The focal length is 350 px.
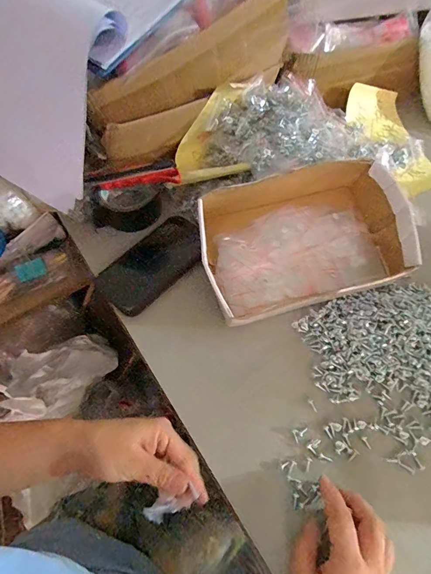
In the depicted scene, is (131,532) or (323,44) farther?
(323,44)

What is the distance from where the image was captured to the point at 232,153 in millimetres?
519

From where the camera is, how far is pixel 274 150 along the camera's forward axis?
1.612 feet

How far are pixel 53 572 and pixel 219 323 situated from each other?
11.22 inches

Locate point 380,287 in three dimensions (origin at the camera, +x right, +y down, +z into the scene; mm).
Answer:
(222, 0, 466)

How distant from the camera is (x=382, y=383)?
1.327ft

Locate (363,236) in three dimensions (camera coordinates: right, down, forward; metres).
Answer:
(0.202, -0.069, 0.471)

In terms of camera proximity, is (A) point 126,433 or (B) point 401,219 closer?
(A) point 126,433

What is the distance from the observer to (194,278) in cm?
47.1

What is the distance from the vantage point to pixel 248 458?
37.0 centimetres

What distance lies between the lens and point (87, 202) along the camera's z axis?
1.708 ft

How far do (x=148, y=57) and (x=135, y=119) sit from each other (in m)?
0.09

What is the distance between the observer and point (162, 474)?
0.32 m

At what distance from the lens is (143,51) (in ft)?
1.33

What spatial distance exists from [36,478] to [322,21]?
0.78 metres

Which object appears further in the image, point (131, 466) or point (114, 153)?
point (114, 153)

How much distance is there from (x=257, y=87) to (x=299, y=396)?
44.1 cm

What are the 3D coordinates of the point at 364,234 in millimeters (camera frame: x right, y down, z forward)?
(203, -72, 473)

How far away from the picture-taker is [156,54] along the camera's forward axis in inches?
15.96

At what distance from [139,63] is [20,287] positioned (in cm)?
36.9

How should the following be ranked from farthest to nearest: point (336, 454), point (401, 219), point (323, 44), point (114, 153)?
point (323, 44)
point (114, 153)
point (401, 219)
point (336, 454)

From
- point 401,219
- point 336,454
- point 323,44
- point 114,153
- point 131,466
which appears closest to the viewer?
point 131,466
